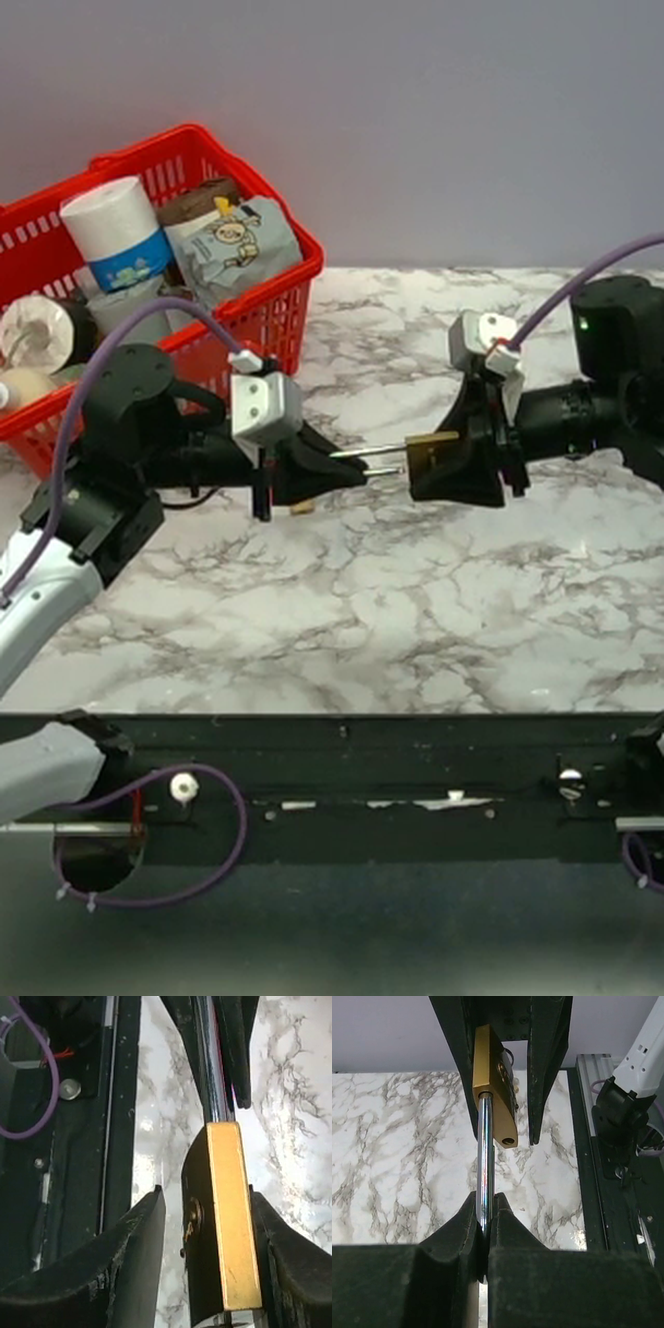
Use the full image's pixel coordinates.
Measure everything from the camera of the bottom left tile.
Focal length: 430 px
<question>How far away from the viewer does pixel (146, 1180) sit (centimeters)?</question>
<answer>51.0 centimeters.</answer>
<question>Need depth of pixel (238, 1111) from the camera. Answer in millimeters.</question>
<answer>516 millimeters.</answer>
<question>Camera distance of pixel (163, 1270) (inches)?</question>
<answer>18.5 inches.</answer>
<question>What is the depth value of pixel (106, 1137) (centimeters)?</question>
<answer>54.2 centimeters.</answer>
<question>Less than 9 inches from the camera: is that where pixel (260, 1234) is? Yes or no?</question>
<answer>Yes.</answer>
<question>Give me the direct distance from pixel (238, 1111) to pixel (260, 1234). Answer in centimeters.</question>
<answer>42.5 centimeters.</answer>
